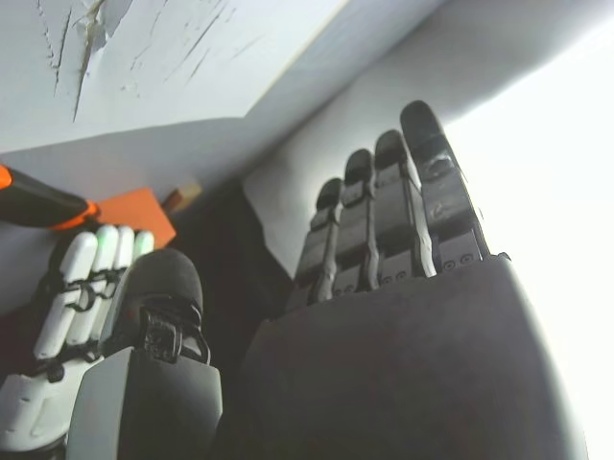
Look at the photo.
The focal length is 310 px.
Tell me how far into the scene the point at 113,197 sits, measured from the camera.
0.310 m
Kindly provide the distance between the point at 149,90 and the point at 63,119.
0.046 m
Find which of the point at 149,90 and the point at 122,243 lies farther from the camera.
the point at 122,243
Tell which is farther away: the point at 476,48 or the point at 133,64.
the point at 476,48
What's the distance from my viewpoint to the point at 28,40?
0.111 m
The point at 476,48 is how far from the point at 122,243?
0.384 m
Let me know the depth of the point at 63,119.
0.161 m
